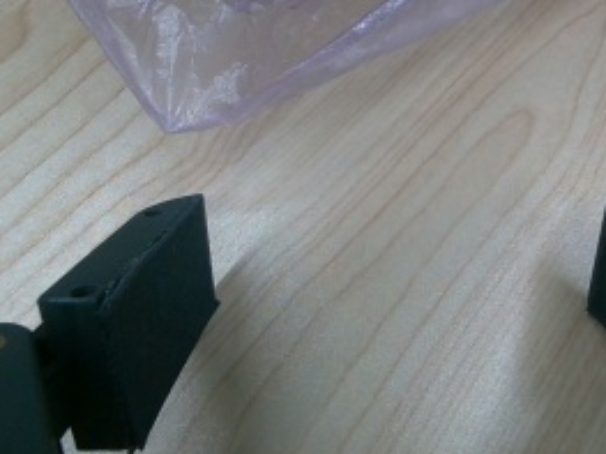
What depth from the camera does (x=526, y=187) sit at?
10.8 cm

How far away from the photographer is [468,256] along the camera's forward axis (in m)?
0.10

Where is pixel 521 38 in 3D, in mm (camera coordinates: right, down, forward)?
(59, -51, 127)

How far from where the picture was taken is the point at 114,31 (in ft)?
0.42

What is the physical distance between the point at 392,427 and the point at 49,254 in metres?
0.08

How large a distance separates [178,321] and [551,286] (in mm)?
72

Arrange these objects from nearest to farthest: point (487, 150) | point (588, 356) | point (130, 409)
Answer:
point (130, 409) → point (588, 356) → point (487, 150)

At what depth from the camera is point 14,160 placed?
0.13 metres

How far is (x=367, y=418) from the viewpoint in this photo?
9.1 cm

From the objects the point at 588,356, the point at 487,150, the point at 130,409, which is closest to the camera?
the point at 130,409

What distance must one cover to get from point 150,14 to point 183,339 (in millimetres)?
89

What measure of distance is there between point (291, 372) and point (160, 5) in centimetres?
9.8

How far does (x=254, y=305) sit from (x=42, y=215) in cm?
5.4

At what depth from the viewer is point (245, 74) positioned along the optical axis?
119 mm

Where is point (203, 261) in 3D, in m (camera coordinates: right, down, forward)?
(-0.017, 0.006, 0.090)

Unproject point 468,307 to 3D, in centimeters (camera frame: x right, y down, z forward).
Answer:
(3.3, 1.6, 9.8)

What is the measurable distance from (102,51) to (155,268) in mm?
84

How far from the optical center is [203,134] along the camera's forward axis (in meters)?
0.12

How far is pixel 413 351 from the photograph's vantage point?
9.6 centimetres

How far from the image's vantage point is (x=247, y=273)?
10.7 centimetres

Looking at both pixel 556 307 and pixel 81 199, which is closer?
pixel 556 307

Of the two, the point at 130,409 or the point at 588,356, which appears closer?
the point at 130,409
